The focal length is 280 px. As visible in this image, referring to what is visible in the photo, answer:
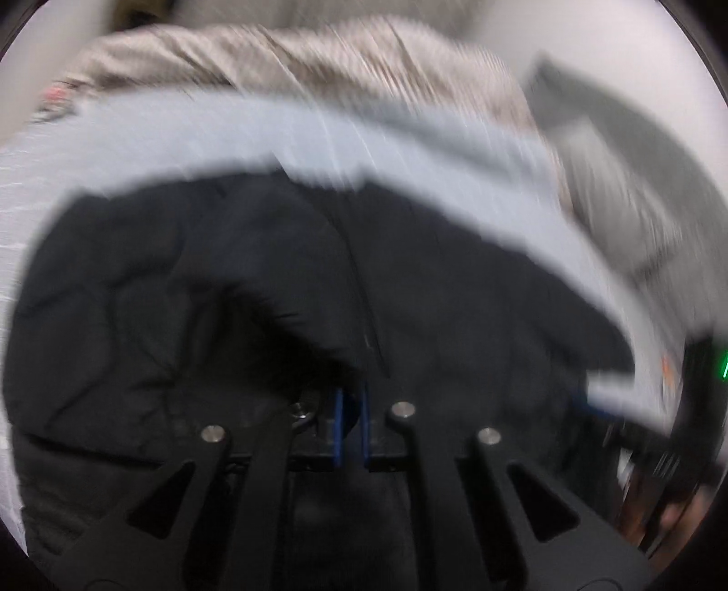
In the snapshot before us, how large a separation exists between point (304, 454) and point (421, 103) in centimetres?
67.1

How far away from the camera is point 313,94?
0.518 meters

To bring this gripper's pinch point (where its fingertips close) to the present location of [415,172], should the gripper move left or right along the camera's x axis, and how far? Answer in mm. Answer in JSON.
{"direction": "right", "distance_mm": 108}

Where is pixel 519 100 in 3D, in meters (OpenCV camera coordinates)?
(0.611, -0.702, 0.719)

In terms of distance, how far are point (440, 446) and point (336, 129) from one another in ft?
1.727

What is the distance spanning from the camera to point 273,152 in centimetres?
34.3

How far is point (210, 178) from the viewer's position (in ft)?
0.778

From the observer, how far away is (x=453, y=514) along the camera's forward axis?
0.143ft

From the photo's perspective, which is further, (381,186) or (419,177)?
(419,177)

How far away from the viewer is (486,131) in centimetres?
56.7

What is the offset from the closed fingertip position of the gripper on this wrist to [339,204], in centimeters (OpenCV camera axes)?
(-1.5, -12.6, 15.5)

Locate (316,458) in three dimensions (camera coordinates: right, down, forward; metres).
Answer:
(-0.011, 0.048, 0.069)

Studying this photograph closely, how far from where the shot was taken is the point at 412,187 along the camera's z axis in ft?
1.357

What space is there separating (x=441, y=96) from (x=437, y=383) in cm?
67.0

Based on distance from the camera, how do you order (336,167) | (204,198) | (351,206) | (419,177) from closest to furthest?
(204,198) → (351,206) → (336,167) → (419,177)

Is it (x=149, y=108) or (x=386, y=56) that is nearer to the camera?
(x=149, y=108)

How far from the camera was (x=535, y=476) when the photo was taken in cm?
4.9

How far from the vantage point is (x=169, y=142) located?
0.295 meters

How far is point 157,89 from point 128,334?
2.148ft

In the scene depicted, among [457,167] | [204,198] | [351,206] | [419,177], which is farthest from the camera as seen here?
[457,167]

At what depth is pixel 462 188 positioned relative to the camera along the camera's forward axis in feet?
1.628

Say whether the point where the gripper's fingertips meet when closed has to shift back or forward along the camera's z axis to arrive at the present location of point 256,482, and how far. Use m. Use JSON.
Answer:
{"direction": "back", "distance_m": 0.078}

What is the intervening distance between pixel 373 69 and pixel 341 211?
1.587 feet

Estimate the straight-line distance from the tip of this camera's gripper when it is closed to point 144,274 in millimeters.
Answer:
177

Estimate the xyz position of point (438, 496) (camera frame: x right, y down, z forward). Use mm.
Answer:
(19, 47, 49)
